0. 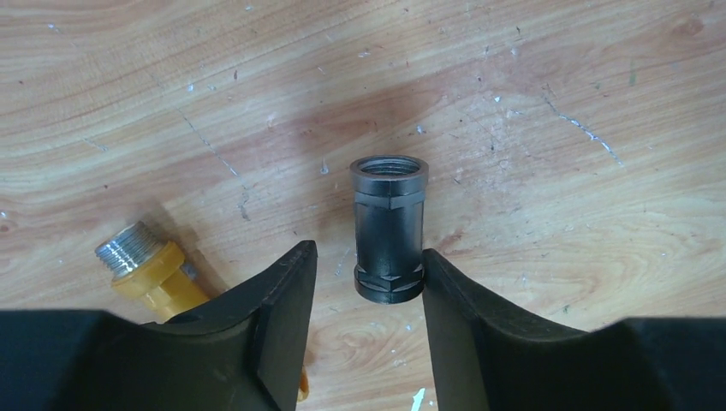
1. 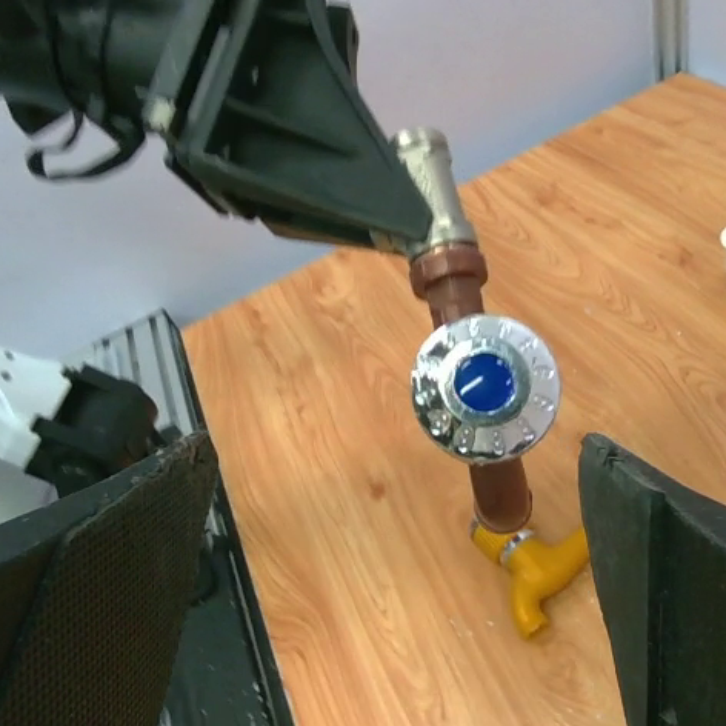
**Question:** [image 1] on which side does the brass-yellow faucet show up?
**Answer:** right

